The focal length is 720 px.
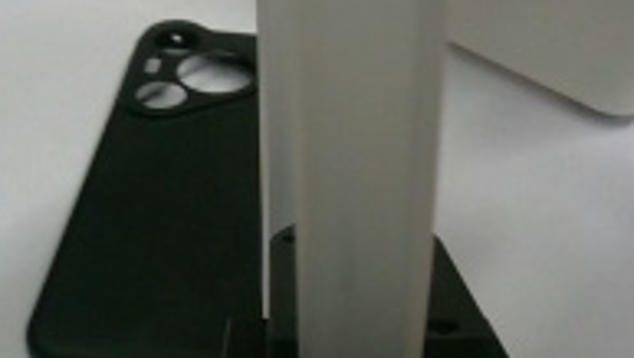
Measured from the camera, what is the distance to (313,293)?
2.69 inches

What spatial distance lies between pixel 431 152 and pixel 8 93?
248 mm

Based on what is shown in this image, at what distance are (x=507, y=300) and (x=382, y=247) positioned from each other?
16.6 cm

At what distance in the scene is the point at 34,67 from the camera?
11.31 inches

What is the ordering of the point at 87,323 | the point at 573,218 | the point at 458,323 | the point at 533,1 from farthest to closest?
the point at 533,1
the point at 573,218
the point at 87,323
the point at 458,323

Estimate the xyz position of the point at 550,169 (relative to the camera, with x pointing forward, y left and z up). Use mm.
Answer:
(269, -86, 3)

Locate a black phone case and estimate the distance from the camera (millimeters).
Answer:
(152,215), 219 millimeters

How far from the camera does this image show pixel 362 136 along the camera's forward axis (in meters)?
0.062

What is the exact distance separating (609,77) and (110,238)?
0.194m

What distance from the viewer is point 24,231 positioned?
22.3 centimetres

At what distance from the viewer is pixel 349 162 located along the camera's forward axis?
0.063 m

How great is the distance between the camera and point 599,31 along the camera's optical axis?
0.273m

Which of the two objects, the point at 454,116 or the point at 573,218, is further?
the point at 454,116

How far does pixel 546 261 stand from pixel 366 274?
0.183 metres

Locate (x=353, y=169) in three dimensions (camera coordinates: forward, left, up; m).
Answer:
(0.063, -0.003, 0.001)

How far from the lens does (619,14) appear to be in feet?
0.871

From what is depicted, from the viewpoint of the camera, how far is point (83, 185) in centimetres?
22.6

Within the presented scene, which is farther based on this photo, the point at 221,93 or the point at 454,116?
the point at 454,116
